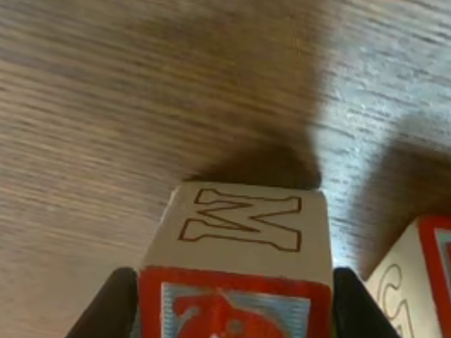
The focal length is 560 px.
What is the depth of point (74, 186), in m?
0.12
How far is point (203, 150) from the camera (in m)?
0.10
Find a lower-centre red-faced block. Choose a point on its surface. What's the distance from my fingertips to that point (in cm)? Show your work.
Where the fingertips would meet: pixel (230, 299), depth ≈ 9.5 cm
Lower-centre red-faced block: pixel (237, 304), depth ≈ 8.0 cm
Ahead = object depth - fingertip depth = 8.0 - 9.5 = -1.5 cm
Right of the fingertips ≈ 0.1 cm
Down from the fingertips ≈ -0.5 cm
Distance = √(ahead² + right² + down²) = √((-1.5)² + 0.1² + (-0.5)²) = 1.6 cm
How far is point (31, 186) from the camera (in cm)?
11.5
